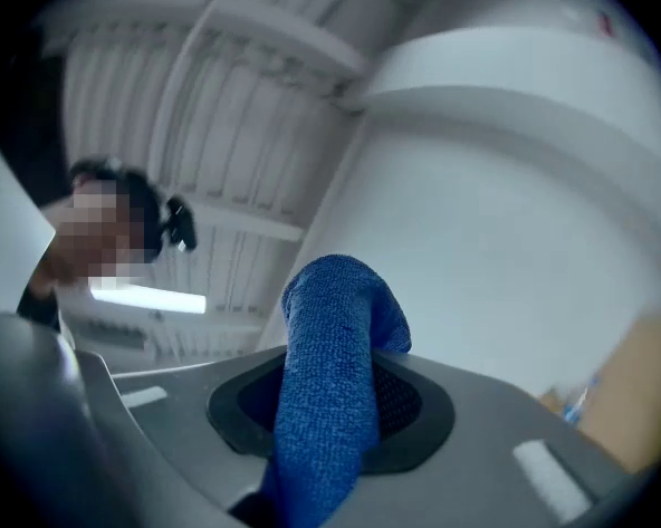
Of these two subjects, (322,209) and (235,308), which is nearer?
(322,209)

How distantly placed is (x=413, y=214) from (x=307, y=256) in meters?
1.078

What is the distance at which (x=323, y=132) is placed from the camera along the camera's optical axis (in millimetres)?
1343

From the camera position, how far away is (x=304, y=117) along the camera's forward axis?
1.208 metres

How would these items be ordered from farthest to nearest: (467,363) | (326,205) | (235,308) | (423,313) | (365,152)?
(235,308) → (326,205) → (365,152) → (423,313) → (467,363)

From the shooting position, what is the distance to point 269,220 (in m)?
1.436

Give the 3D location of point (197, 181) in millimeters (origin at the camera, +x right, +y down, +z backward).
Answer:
(-1184, -732, -1186)

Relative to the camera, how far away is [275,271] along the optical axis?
211.8cm

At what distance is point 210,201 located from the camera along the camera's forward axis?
1220 mm

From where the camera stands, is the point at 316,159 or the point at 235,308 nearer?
the point at 316,159

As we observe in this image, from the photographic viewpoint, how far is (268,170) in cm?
139.4

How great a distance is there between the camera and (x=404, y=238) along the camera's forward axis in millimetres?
874

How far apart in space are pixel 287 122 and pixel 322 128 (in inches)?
12.77

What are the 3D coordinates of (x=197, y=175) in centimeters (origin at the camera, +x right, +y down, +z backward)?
(-117.0, -77.1, -115.9)

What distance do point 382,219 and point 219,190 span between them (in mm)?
1437

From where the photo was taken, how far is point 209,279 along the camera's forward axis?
1.802 meters

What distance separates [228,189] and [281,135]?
681 mm

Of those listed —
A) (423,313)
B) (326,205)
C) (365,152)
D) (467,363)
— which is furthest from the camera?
(326,205)

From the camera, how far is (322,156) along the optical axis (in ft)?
4.832

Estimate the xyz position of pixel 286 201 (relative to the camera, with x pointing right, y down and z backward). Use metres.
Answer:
(-0.454, -0.641, -1.645)

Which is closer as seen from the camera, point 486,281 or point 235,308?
point 486,281

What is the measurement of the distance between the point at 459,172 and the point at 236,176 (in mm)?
1658

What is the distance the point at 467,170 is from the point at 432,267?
51.1 centimetres
